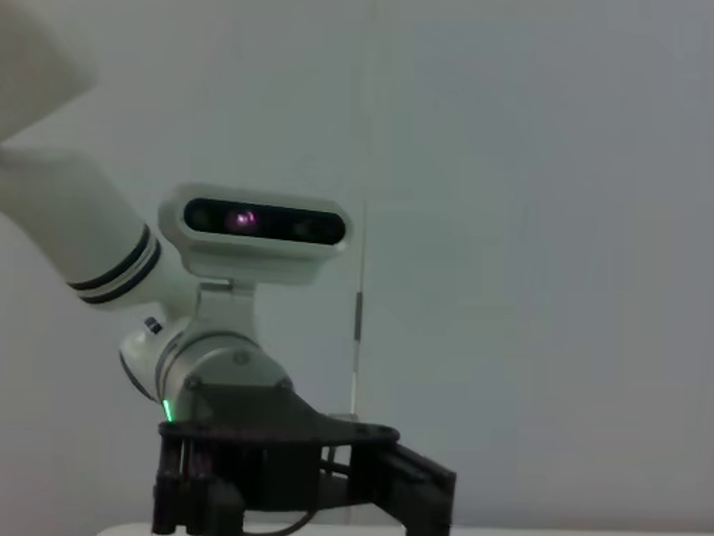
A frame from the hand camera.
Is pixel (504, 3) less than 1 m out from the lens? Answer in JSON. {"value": true}
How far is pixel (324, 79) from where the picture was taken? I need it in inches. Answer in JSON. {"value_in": 27.7}
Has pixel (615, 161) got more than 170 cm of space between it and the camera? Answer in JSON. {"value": false}
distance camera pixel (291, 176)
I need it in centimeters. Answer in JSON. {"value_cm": 70.5}
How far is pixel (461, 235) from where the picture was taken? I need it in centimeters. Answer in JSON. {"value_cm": 72.3}
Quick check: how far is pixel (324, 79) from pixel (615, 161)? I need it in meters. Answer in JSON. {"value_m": 0.255}
